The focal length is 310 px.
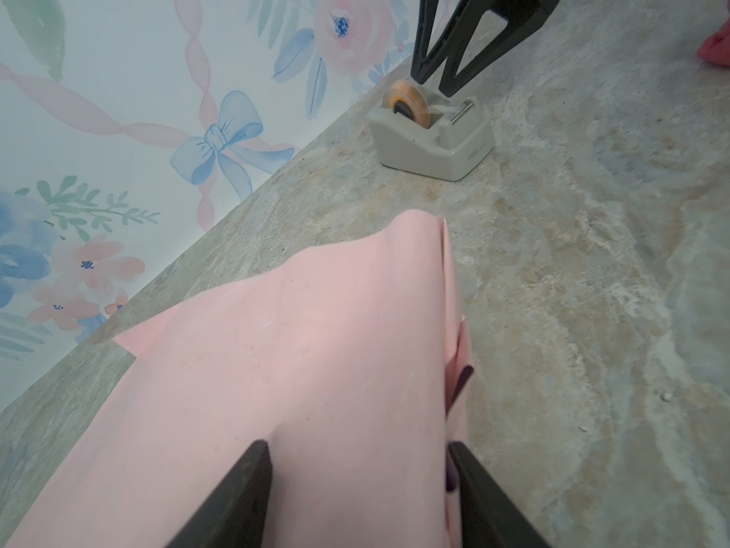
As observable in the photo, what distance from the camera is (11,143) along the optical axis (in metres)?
0.34

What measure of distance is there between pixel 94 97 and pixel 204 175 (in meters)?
0.14

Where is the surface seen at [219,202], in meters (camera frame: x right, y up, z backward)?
(-0.224, 0.102, -0.472)

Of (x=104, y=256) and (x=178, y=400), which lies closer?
(x=178, y=400)

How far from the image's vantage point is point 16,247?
37.2 cm

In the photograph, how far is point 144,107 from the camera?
0.39 meters

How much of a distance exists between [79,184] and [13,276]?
13.5 centimetres

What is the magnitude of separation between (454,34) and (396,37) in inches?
15.07

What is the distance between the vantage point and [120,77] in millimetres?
371

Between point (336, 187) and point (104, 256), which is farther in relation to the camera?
point (104, 256)

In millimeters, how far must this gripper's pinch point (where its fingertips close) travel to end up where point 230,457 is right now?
43

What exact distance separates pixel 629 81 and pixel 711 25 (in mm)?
68

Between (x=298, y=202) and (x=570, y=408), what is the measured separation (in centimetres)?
32.6

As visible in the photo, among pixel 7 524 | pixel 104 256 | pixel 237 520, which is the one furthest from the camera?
pixel 104 256

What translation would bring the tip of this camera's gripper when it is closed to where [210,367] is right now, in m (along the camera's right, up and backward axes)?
(-0.069, 0.012, -0.042)

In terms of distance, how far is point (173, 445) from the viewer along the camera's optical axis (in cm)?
11.5

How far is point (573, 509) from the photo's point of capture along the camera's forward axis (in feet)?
0.37

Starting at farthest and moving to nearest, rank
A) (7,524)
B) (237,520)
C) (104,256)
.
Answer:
(104,256), (7,524), (237,520)

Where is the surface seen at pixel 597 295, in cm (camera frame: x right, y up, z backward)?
(11.5, -1.0, -15.3)

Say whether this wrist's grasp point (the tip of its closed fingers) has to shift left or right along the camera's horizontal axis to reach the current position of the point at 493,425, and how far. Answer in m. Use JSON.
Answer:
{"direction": "right", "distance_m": 0.059}

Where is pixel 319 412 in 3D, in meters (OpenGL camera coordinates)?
(-0.013, -0.038, -0.089)

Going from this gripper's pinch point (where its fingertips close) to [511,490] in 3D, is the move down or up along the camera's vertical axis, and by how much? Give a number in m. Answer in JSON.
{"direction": "down", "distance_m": 0.030}

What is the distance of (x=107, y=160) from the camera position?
39.0cm

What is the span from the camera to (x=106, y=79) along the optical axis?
0.36 m

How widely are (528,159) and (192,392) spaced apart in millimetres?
265

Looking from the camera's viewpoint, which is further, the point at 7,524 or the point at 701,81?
the point at 7,524

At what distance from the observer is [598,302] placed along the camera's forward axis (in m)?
0.15
